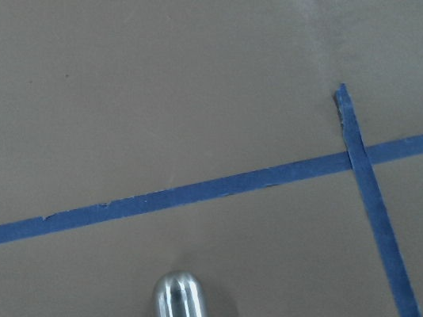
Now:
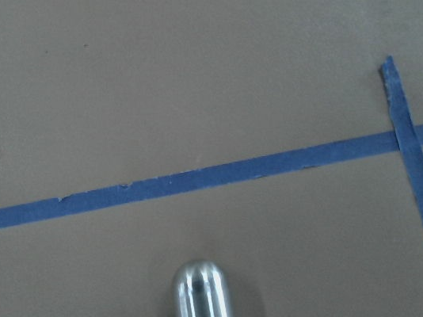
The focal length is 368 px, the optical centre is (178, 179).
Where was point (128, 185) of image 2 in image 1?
[107, 204]
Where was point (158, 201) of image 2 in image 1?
[135, 218]
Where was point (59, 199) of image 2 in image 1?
[43, 218]
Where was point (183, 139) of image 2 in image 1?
[157, 161]
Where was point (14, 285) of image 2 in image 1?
[2, 299]
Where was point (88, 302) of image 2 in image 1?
[70, 313]
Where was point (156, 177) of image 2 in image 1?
[133, 197]
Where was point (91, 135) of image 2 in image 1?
[73, 158]
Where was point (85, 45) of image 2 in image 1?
[67, 75]
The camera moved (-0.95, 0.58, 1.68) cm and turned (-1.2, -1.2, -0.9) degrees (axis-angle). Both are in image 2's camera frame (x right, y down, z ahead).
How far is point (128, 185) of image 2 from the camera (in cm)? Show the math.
Match in image 1: (107, 204)
Lens distortion: small
Corrected for the turn = (107, 204) rotated by (1.2, 1.2, 0.9) degrees = (115, 195)
Disparity in x = 115 - 128 = -13 px
Pixels from centre = 115 - 178 = -63 px
Depth = (focal length · move right - pixels from centre · move ahead) / disparity = (368 · (-0.95) - (-63) · 1.68) / (-13) = (-349.6 - (-105.84)) / (-13) = -243.76 / (-13) = 18.8 cm
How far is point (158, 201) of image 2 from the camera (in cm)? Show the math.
Match in image 1: (135, 218)
Lens distortion: small
Corrected for the turn = (135, 218) rotated by (1.2, 1.2, 0.9) degrees = (142, 210)
Disparity in x = 142 - 158 = -16 px
Pixels from centre = 142 - 178 = -36 px
Depth = (focal length · move right - pixels from centre · move ahead) / disparity = (368 · (-0.95) - (-36) · 1.68) / (-16) = (-349.6 - (-60.48)) / (-16) = -289.12 / (-16) = 18.1 cm
